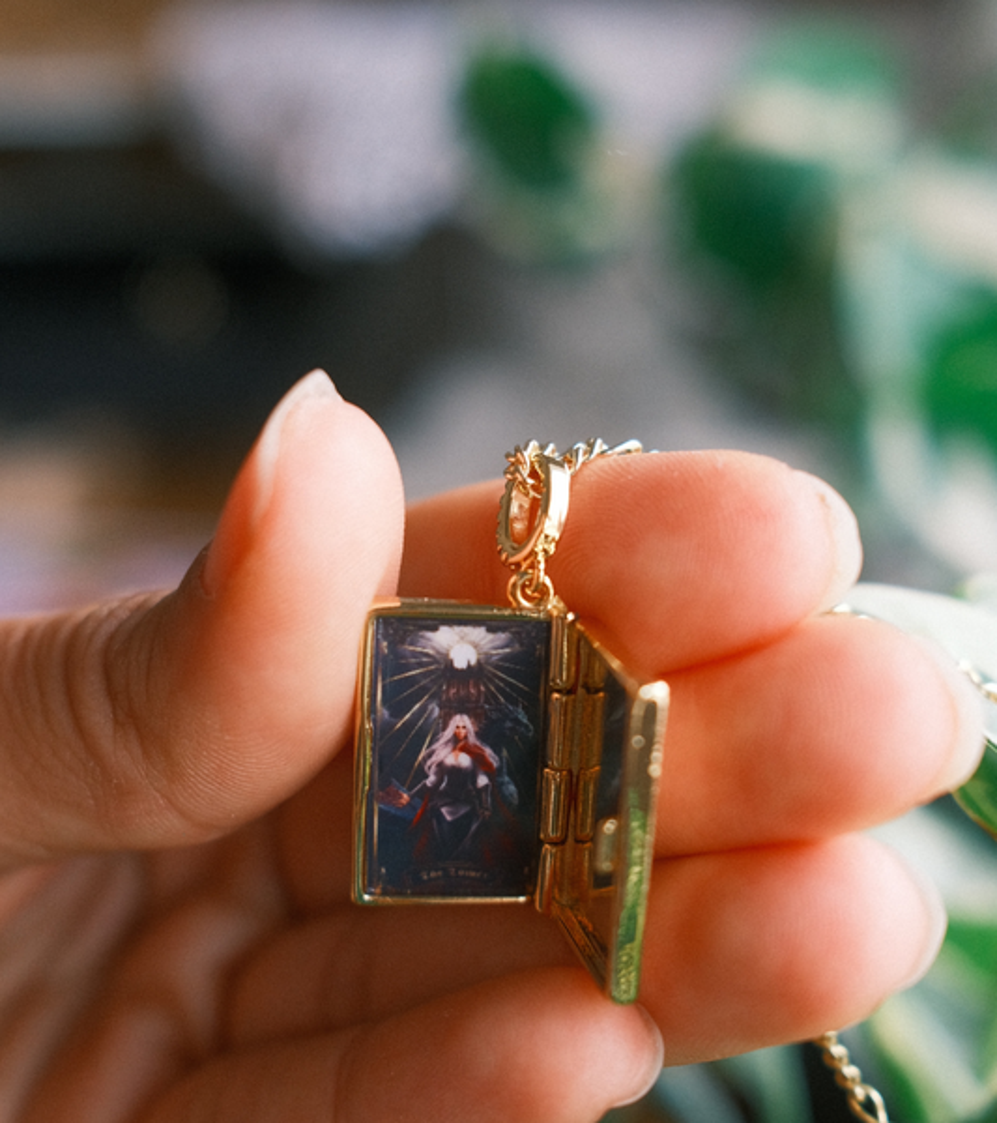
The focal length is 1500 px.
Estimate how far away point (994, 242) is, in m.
0.136
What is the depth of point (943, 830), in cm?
11.7
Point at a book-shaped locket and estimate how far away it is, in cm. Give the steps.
Location: (507, 764)
Edge pixels: (440, 603), (616, 1000)
Apparent span = √((616 - 440)² + (1000 - 603)²) = 434 px
Real span ≈ 2.8 cm
Depth = focal length × real span / apparent span = 1500 × 2.8 / 434 = 9.7 cm
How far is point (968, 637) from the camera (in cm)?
10.3
